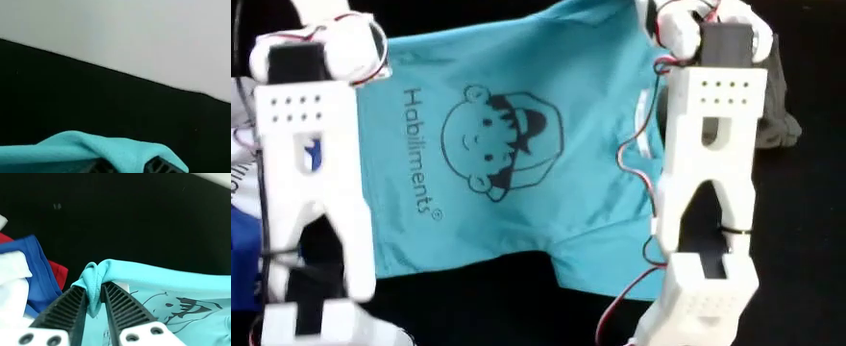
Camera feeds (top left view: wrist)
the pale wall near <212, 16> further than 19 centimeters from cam Yes
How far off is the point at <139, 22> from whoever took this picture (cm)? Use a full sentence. Relative to the camera, the point at <139, 22> sits at a depth of 39.6 centimeters.
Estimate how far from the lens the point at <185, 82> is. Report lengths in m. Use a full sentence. Relative to the camera, the point at <185, 82> sits at a depth of 0.421 meters.
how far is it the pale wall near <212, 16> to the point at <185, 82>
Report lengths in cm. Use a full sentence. The actual distance between the pale wall near <212, 16> and the point at <185, 82> is close to 8.9 centimeters.
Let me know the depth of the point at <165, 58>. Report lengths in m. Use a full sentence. The distance between the lens and the point at <165, 58> is 0.411 meters.
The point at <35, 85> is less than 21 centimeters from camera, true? No
